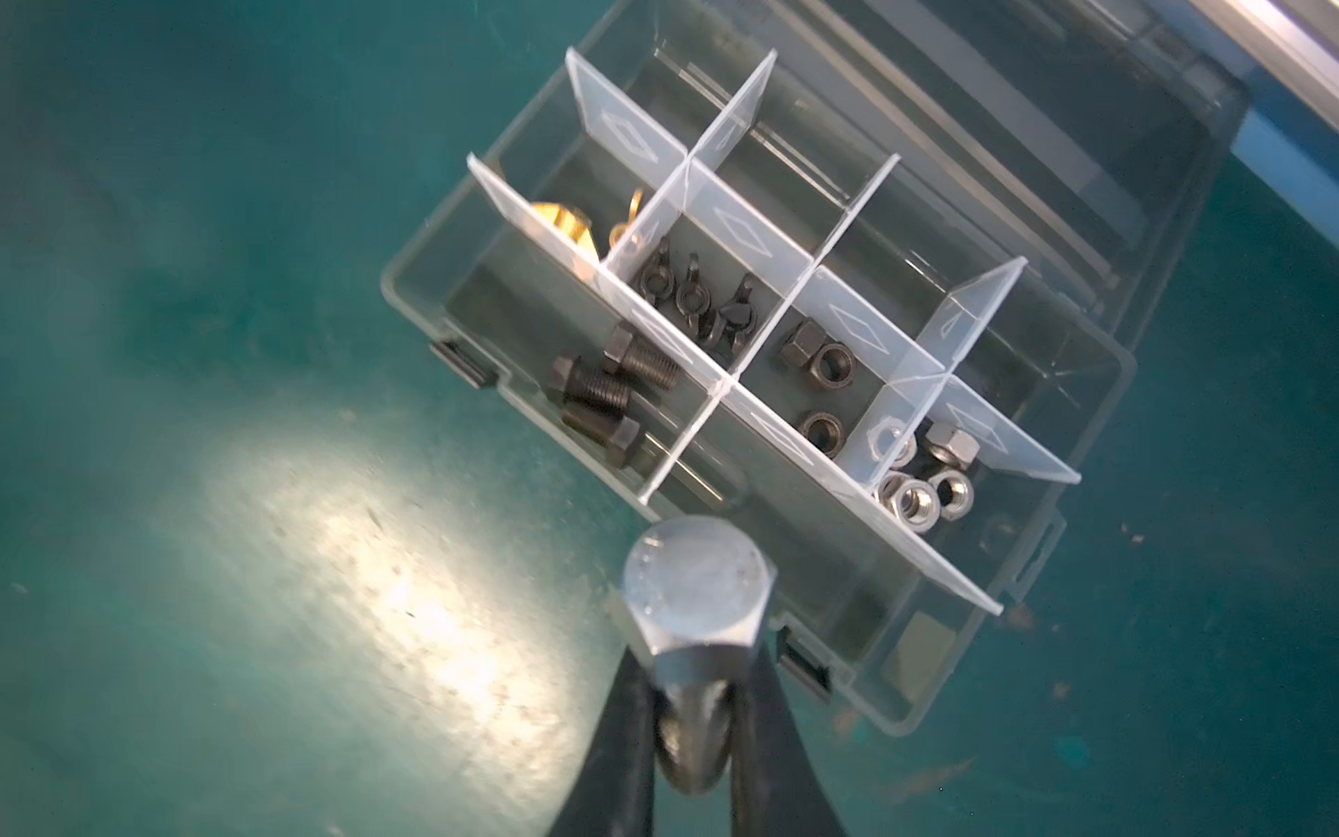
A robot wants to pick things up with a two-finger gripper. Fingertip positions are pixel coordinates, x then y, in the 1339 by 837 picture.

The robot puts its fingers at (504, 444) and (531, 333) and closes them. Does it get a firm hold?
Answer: No

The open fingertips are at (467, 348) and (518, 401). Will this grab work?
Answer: No

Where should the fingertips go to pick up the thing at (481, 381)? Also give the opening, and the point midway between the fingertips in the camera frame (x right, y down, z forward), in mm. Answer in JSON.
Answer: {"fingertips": [[471, 406], [514, 344]], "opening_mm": 35, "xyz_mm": [-84, -14, 228]}

